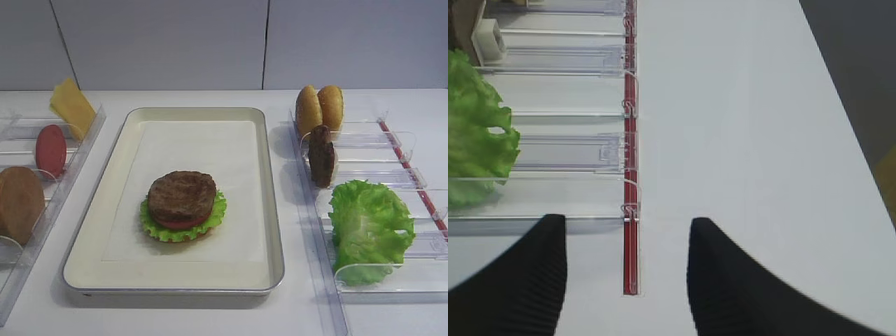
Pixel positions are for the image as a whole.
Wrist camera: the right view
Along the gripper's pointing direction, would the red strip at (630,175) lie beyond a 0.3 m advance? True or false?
false
